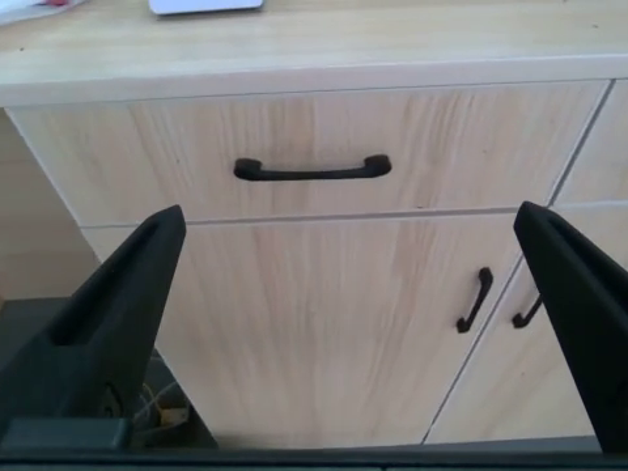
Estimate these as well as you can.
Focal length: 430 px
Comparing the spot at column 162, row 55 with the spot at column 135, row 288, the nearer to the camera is the spot at column 135, row 288.
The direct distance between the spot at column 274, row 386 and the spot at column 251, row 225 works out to 17.9 in.
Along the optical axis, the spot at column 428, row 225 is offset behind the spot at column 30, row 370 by 15.2 in.
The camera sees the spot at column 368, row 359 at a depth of 28.0 in.
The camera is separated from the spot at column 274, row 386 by 31.0 in.
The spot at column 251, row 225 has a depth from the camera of 17.1 in.
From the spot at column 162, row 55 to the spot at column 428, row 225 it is 11.7 in.
